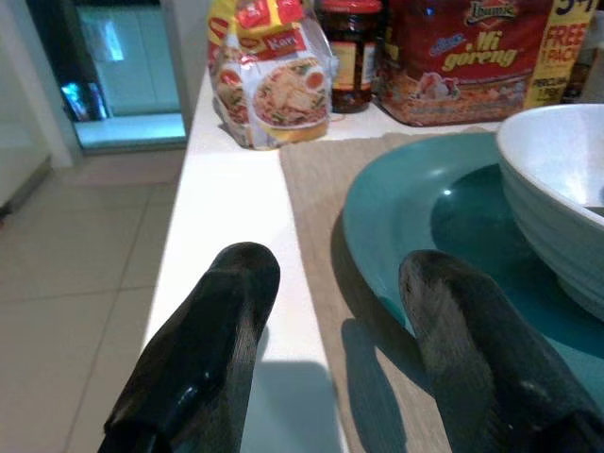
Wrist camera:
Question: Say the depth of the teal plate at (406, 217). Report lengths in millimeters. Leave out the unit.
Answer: 211

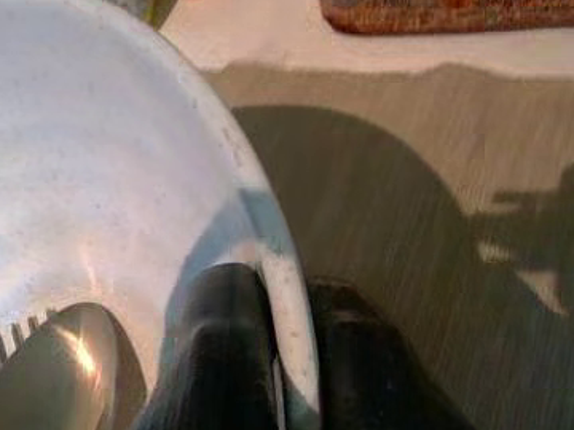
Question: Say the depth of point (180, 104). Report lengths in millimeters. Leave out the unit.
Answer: 97

